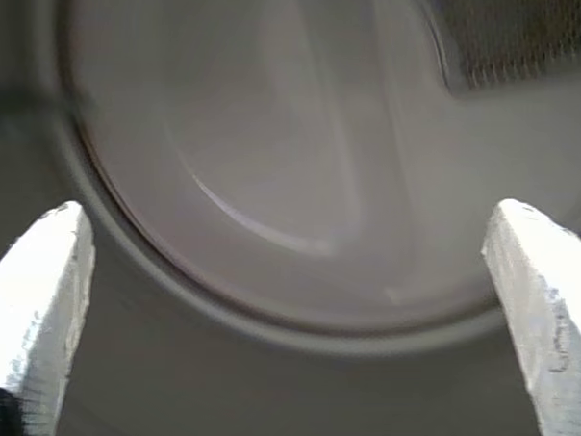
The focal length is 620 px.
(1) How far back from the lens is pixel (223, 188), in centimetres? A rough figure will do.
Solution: Estimated at 67 cm.
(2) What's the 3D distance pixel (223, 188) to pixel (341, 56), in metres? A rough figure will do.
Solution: The distance is about 0.19 m.
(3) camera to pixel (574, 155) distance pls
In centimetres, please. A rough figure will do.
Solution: Roughly 62 cm.
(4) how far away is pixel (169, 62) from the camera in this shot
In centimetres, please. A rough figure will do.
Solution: That's 62 cm.
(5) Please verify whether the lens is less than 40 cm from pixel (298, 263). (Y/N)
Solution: N
